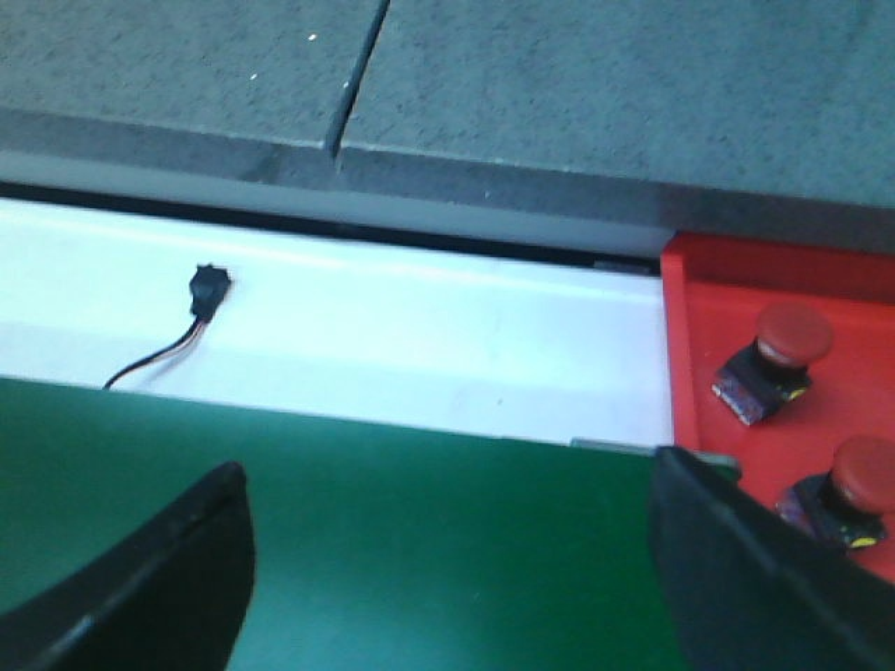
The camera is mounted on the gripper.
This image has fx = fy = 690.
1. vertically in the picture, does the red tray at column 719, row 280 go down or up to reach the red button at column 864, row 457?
Down.
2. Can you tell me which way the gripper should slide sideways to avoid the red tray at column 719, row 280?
Left.
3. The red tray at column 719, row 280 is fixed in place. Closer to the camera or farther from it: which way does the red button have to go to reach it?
Farther.
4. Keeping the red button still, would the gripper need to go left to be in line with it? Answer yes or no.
No.
